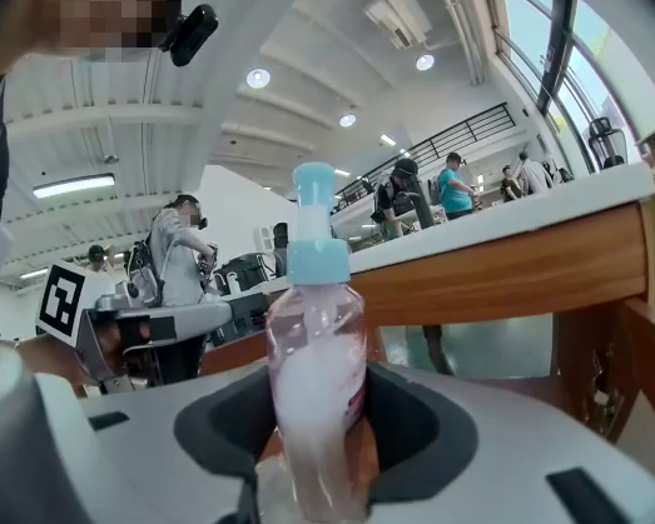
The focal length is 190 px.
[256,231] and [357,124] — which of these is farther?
[357,124]

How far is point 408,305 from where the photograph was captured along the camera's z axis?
0.200 m

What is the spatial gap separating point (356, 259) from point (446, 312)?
122mm

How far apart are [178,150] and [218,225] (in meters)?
1.482

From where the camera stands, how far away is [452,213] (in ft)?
7.326

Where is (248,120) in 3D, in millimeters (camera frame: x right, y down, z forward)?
(-2501, -4609, 5086)

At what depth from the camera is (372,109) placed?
562.8 cm

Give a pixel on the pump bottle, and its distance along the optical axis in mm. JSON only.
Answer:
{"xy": [314, 368], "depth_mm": 69}

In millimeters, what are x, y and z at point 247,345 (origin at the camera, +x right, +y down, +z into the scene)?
(-158, 164, 334)

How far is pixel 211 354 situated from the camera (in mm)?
288

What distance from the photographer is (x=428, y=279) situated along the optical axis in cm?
18.1

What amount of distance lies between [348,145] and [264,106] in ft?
11.878

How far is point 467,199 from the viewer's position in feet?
6.853

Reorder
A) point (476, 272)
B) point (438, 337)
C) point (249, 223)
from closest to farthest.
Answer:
point (476, 272) → point (438, 337) → point (249, 223)

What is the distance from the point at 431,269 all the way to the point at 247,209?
14.230 feet

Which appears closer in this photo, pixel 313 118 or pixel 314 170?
pixel 314 170

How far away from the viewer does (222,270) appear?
2722mm

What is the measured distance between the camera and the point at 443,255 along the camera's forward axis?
0.548 ft
